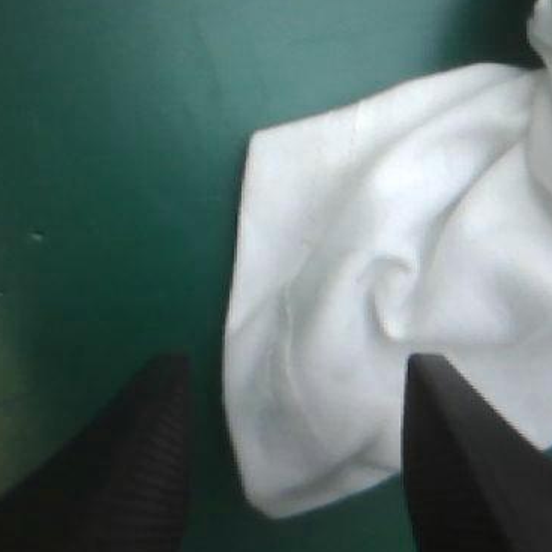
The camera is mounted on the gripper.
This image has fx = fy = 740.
With respect to the teal-green cover near 18,116, the fingertips show up on the right side of the frame.
As seen in the photo, from the gripper the T-shirt near 452,263 is off to the right.
best vertical move in the frame to get away from the T-shirt near 452,263: down
The way the teal-green cover near 18,116 must go, vertically in the frame, to land at the T-shirt near 452,263 is down.
